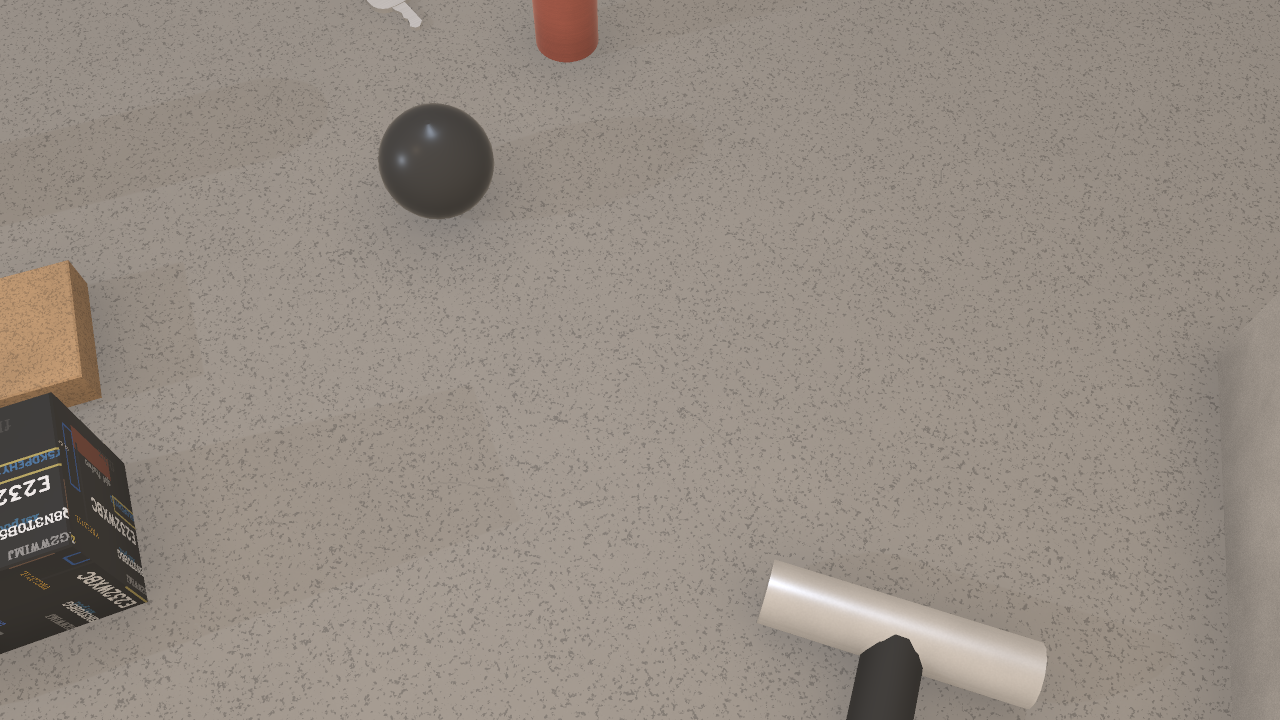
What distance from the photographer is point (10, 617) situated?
40.1 centimetres

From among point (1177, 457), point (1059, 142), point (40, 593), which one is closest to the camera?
point (40, 593)

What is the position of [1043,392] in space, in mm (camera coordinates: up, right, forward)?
(-15, 190, 490)

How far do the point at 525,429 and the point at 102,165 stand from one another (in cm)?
27.8

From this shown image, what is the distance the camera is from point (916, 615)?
1.347 ft

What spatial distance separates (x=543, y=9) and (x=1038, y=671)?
40.6 centimetres

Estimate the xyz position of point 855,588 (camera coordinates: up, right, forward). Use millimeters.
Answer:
(-92, 87, 418)

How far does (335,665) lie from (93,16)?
0.419 meters

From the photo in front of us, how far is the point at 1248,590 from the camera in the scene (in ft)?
1.398

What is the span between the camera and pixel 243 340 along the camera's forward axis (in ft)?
1.634

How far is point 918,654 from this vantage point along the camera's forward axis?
40.5cm

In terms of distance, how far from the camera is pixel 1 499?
1.255 ft

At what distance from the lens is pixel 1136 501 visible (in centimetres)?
46.3

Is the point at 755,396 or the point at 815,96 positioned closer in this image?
the point at 755,396

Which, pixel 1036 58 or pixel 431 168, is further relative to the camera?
pixel 1036 58

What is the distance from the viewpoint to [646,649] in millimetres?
428

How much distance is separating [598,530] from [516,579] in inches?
1.61

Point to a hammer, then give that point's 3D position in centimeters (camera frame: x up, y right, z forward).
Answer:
(900, 643), at (-11.0, 10.2, 40.5)
